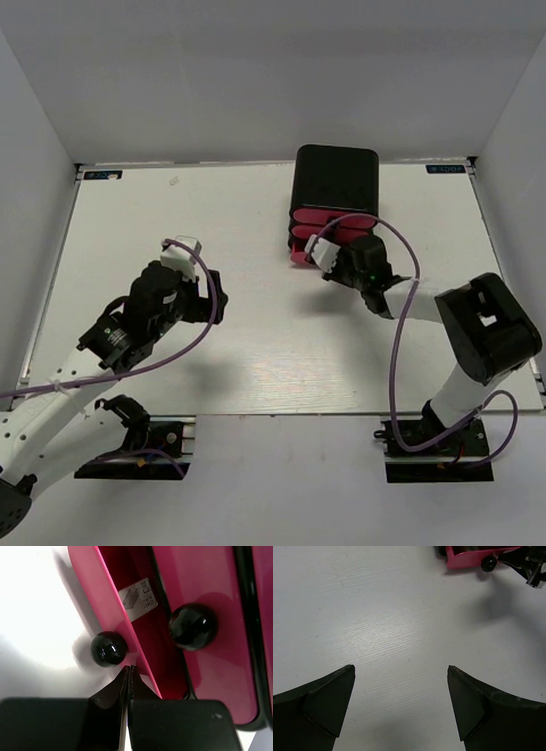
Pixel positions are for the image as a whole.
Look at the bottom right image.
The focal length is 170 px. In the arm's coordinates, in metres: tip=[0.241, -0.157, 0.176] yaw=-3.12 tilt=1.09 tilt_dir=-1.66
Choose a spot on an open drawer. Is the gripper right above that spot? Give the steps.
Open drawer: pixel (469, 558)
Going straight down, the gripper lands at: (385, 676)
Error right in the image: about 0.153 m
Error up in the image: about 0.229 m
Image right, in the arm's axes = (cos(yaw), sin(yaw)) = (cos(-3.12), sin(-3.12)) = (-1.000, -0.022)
Image up, in the arm's axes = (-sin(yaw), cos(yaw)) = (0.022, -1.000)
Move = error right * image right + error up * image up = 0.153 * (-1.000, -0.022) + 0.229 * (0.022, -1.000) = (-0.148, -0.232) m
New position = tip + move = (0.241, -0.157) + (-0.148, -0.232) = (0.093, -0.389) m
Distance to move = sqrt((-0.148)^2 + (-0.232)^2) = 0.275 m
Lined up (within 0.02 m)? 0.275 >= 0.02, so no
